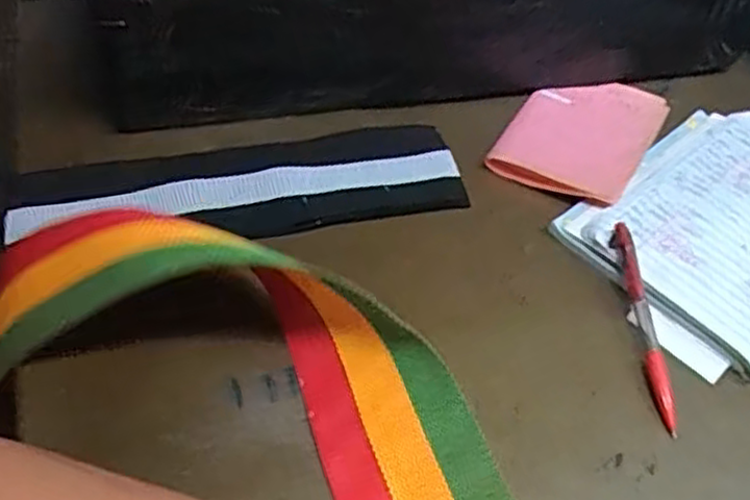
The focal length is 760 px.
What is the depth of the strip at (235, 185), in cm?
49.5
